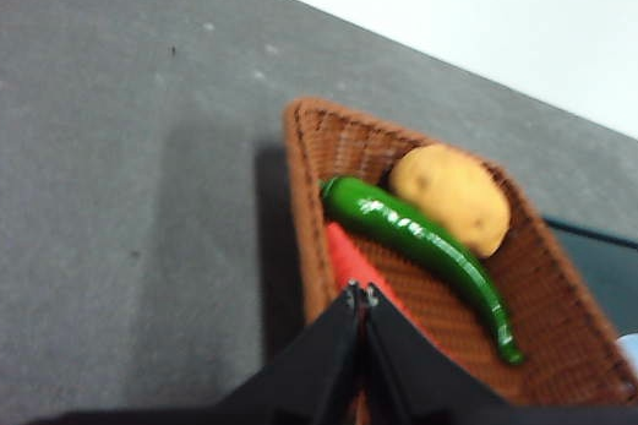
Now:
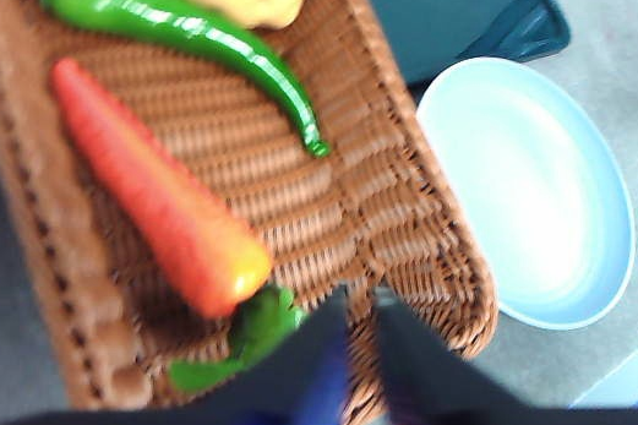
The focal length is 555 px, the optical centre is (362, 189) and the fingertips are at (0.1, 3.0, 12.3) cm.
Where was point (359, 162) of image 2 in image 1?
[555, 374]
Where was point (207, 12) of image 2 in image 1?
[434, 224]
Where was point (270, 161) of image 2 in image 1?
[466, 353]
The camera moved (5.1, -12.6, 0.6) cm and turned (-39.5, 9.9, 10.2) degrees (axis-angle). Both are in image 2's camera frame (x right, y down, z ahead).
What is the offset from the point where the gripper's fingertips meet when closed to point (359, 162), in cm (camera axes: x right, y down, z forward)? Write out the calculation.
Match in image 1: (555, 374)
Lens distortion: small
With the camera's turn undone = (555, 374) rotated by (39.5, -9.9, -10.2) degrees = (448, -52)
Parallax in y = -52 - 162 = -214 px
Pixels from centre = -52 - 189 = -241 px
Depth = (focal length * move down - pixels from centre * move ahead) / parallax = (555 * (-12.6) - (-241) * 0.6) / (-214) = (-6993 - (-144.6)) / (-214) = -6848.4 / (-214) = 32.0 cm
Right of the camera = (x - centre x) * depth / focal length = (359 - 362) * 32.0 / 555 = -0.2 cm
Down from the camera = (y - centre y) * depth / focal length = (162 - 189) * 32.0 / 555 = -1.6 cm
From the fingertips = (right, down, depth) - fingertips = (-0.2, -1.6, 32.0) - (0.1, 3.0, 12.3) = (-0.3, -4.6, 19.7) cm
Is that point where the fingertips would close? no
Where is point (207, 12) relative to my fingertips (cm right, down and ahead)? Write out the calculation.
Match in image 1: (434, 224)
Lens distortion: small
With the camera's turn undone = (434, 224) rotated by (39.5, -9.9, -10.2) degrees = (305, -218)
Parallax in y = -218 - 12 = -230 px
Pixels from centre = -218 - 189 = -407 px
Depth = (focal length * move down - pixels from centre * move ahead) / parallax = (555 * (-12.6) - (-407) * 0.6) / (-230) = (-6993 - (-244.2)) / (-230) = -6748.8 / (-230) = 29.3 cm
Right of the camera = (x - centre x) * depth / focal length = (207 - 362) * 29.3 / 555 = -8.2 cm
Down from the camera = (y - centre y) * depth / focal length = (12 - 189) * 29.3 / 555 = -9.3 cm
From the fingertips = (right, down, depth) - fingertips = (-8.2, -9.3, 29.3) - (0.1, 3.0, 12.3) = (-8.3, -12.3, 17.0) cm
Is that point where the fingertips would close? no
